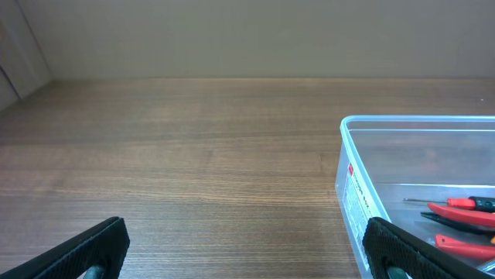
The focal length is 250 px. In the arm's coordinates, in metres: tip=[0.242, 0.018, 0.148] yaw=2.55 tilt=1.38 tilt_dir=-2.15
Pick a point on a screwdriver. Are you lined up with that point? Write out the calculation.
Screwdriver: at (480, 204)
Where the gripper would land if lowered straight down: below the picture
Offset right in the picture ≈ 0.257 m
Offset up in the picture ≈ 0.126 m
Picture right, in the arm's axes = (cos(yaw), sin(yaw)) = (cos(2.55), sin(2.55)) = (-0.830, 0.558)
Picture up, in the arm's axes = (-sin(yaw), cos(yaw)) = (-0.558, -0.830)
Move = offset right × picture right + offset up × picture up = 0.257 × (-0.830, 0.558) + 0.126 × (-0.558, -0.830) = (-0.284, 0.039) m
Goal = tip + move = (0.242, 0.018) + (-0.284, 0.039) = (-0.042, 0.057) m
Distance to move = √((-0.284)² + 0.039²) = 0.287 m
Lined up (within 0.02 m)? 0.287 ≥ 0.02, so no
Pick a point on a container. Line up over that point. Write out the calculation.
Container: at (414, 157)
Where the gripper would land if lowered straight down: below the picture
Offset right in the picture ≈ 0.198 m
Offset up in the picture ≈ 0.172 m
Picture right, in the arm's axes = (cos(yaw), sin(yaw)) = (cos(2.55), sin(2.55)) = (-0.830, 0.558)
Picture up, in the arm's axes = (-sin(yaw), cos(yaw)) = (-0.558, -0.830)
Move = offset right × picture right + offset up × picture up = 0.198 × (-0.830, 0.558) + 0.172 × (-0.558, -0.830) = (-0.260, -0.032) m
Goal = tip + move = (0.242, 0.018) + (-0.260, -0.032) = (-0.018, -0.014) m
Distance to move = √((-0.260)² + (-0.032)²) = 0.262 m
Lined up before the move (within 0.02 m)? 0.262 ≥ 0.02, so no
